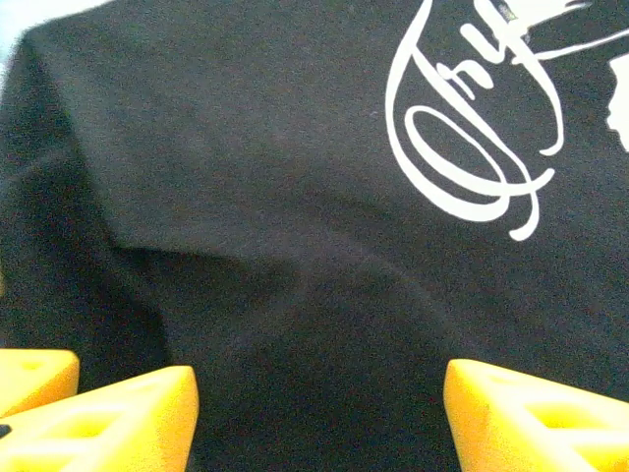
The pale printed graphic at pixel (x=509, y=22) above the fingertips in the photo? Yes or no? yes
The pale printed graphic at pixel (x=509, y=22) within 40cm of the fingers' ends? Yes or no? yes
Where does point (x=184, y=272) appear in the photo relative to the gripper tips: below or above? above
